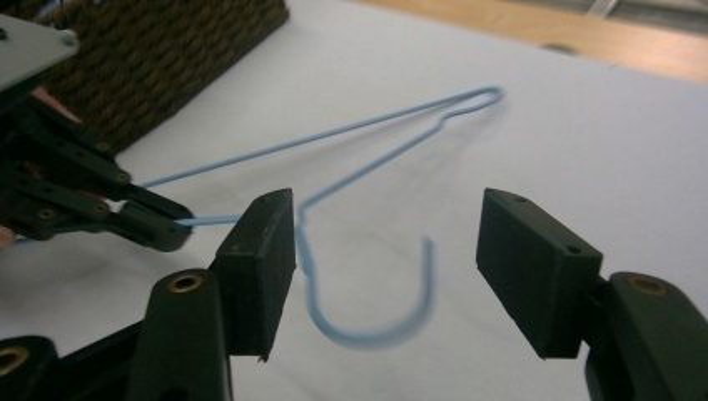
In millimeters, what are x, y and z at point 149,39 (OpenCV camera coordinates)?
(-182, -143, 321)

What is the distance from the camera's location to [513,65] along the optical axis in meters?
0.329

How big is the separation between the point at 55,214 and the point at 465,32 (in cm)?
36.6

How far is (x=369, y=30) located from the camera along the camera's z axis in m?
0.394

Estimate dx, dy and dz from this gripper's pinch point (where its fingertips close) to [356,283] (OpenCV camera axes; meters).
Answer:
(-0.007, 0.048, 0.127)

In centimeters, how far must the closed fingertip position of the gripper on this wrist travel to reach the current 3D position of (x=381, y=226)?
14.8

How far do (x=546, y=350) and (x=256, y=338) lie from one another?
0.201ft

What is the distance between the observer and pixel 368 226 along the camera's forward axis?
0.859ft

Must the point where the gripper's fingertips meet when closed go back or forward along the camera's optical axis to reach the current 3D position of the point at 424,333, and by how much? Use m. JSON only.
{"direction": "forward", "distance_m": 0.103}

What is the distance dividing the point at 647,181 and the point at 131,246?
1.253 ft

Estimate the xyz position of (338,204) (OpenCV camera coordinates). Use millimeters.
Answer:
(-12, 4, 276)

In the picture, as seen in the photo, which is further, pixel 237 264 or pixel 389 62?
pixel 389 62

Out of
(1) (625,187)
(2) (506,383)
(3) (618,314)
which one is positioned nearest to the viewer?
(3) (618,314)

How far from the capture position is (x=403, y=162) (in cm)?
28.8

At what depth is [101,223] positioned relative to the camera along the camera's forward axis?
0.619 ft

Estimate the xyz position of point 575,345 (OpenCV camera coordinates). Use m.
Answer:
(0.047, 0.031, 0.076)

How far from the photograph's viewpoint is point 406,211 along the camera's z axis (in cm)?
26.4

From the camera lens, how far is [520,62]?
1.082 ft

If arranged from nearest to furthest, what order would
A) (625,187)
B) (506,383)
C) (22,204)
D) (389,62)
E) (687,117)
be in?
(22,204), (506,383), (625,187), (687,117), (389,62)

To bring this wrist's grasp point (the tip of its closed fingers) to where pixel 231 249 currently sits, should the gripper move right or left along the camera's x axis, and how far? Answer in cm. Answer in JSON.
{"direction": "left", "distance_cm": 3.3}

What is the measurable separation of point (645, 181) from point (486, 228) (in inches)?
8.55

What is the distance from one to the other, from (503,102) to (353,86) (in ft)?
0.448

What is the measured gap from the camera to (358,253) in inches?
9.90

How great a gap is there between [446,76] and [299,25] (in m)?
0.192

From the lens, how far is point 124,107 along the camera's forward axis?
0.330 m

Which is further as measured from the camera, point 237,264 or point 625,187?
point 625,187

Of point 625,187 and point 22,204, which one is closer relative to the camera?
point 22,204
